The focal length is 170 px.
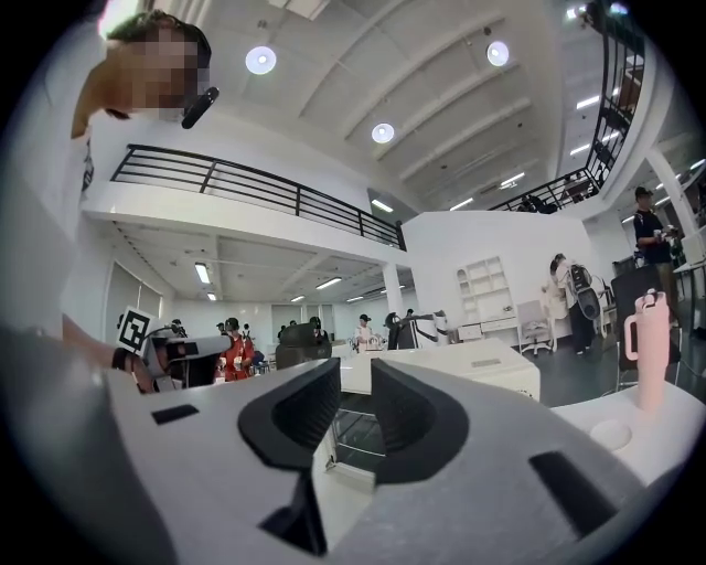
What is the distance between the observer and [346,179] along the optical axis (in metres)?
3.977

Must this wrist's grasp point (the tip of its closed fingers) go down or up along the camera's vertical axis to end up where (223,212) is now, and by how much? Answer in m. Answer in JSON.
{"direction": "up", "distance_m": 0.890}

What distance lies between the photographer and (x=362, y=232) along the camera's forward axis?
3675 millimetres

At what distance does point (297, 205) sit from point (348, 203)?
157.3 centimetres

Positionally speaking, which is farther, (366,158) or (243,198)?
(366,158)

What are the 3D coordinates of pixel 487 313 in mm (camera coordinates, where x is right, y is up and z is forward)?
(2657, -757, 2746)

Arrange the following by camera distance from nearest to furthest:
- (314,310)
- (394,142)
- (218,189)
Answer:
(218,189)
(394,142)
(314,310)

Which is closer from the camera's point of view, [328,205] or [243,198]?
[243,198]

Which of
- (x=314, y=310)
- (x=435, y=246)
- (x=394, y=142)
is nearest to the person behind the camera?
(x=435, y=246)

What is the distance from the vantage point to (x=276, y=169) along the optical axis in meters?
2.781

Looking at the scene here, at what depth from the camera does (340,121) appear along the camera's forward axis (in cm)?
361.1

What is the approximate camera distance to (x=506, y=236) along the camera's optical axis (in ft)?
8.357

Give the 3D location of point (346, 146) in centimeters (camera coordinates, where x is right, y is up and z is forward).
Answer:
(-21.2, 386.8, 418.1)

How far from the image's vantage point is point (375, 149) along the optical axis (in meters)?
4.616

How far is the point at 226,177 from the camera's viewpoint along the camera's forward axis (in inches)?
81.86

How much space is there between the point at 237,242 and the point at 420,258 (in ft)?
13.267

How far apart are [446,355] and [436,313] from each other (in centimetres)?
314.3

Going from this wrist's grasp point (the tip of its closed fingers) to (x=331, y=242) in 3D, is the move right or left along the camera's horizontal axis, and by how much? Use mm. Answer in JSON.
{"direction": "left", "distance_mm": 387}

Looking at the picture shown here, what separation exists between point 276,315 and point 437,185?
8.539m

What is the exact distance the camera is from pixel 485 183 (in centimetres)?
550.5

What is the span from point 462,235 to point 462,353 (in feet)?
12.451

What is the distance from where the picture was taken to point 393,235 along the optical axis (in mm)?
4776

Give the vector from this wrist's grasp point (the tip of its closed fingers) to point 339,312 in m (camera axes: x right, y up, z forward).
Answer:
(-0.649, -1.568, 7.073)

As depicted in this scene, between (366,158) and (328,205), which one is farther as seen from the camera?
(366,158)

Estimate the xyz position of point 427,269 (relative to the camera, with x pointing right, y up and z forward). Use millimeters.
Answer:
(1819, 158, 3899)

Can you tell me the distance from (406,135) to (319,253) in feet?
15.322

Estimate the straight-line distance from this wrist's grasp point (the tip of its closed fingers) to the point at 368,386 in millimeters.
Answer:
210
